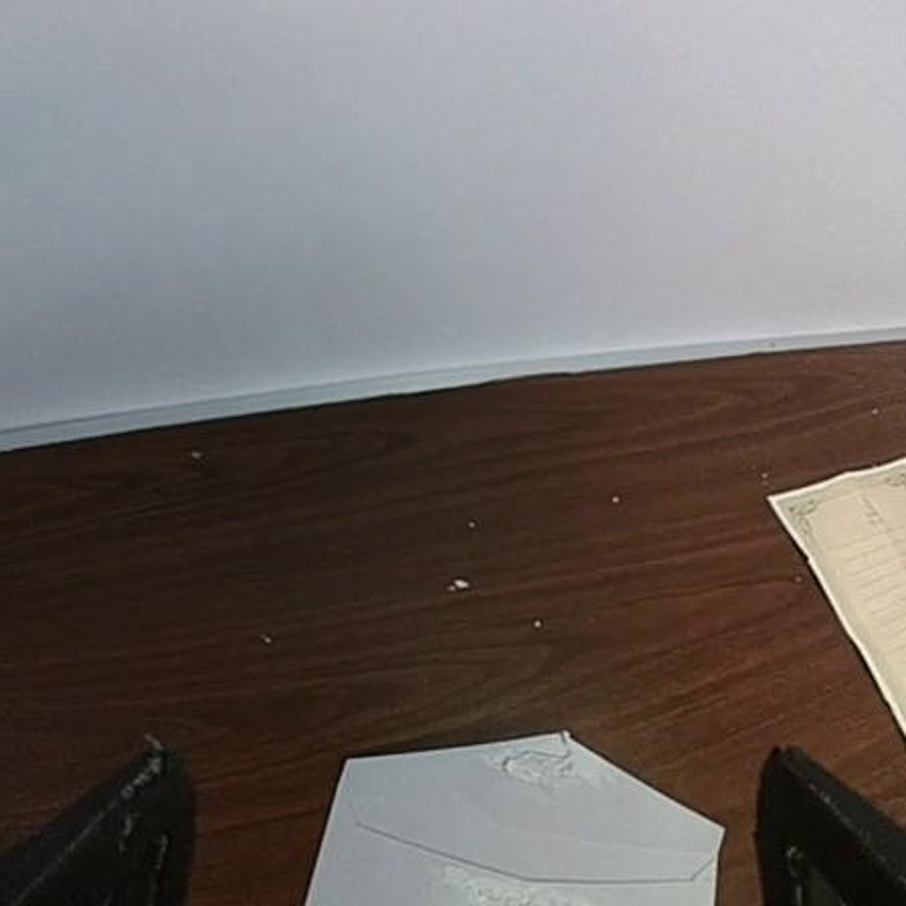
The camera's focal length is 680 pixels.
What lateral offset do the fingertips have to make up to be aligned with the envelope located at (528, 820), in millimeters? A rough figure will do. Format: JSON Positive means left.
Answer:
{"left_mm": -29}
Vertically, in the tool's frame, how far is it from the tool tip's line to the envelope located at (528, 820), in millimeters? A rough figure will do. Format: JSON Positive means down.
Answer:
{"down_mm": 233}
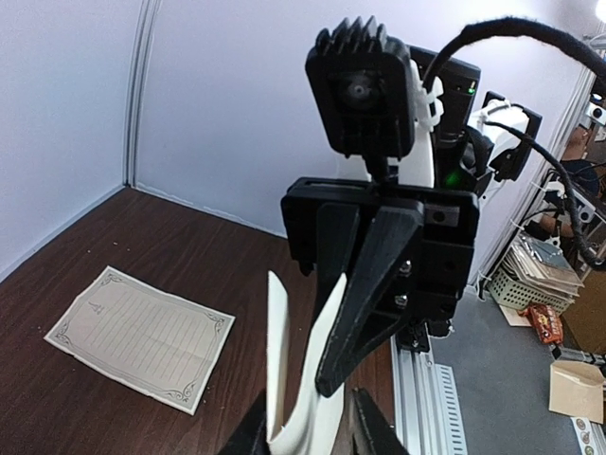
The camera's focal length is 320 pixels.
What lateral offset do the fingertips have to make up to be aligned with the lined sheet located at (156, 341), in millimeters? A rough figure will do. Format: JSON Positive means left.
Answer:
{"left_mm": 234}
